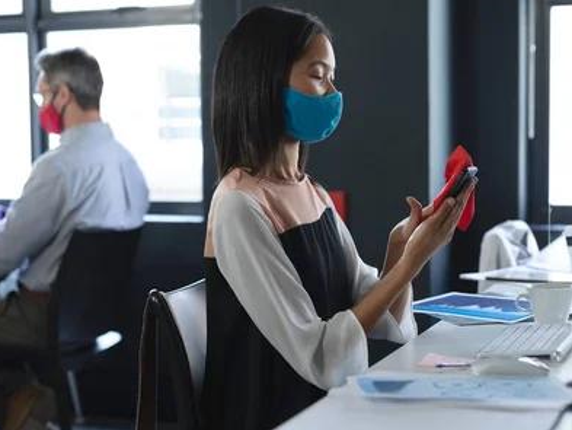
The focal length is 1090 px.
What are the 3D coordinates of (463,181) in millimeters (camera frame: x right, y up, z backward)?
(273, 52, -1684)

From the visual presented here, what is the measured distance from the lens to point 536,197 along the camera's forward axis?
3.78 meters

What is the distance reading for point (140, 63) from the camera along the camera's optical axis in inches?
160

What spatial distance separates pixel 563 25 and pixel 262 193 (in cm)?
234

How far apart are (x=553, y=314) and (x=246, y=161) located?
1.84ft

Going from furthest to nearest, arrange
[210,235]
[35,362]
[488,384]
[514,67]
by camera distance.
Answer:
[514,67] → [35,362] → [210,235] → [488,384]

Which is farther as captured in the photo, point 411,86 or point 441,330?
point 411,86

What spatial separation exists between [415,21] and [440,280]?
825 millimetres

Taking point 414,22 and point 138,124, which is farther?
point 138,124

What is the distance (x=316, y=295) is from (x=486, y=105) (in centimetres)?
213

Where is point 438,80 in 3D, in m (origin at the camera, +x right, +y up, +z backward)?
(0.47, 0.42, -3.40)

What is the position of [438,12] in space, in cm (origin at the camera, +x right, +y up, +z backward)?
(47, 63, -340)

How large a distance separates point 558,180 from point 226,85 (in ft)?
7.48

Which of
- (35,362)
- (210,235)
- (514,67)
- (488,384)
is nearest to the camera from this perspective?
(488,384)

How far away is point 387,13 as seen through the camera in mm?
3292

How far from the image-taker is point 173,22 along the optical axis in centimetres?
397

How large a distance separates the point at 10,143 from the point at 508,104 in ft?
6.38

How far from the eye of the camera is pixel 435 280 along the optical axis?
342 centimetres

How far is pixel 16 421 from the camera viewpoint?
3.23 metres

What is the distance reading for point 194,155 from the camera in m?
4.02

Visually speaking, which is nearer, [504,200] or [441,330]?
[441,330]

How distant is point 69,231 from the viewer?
126 inches

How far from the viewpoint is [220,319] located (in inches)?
65.9
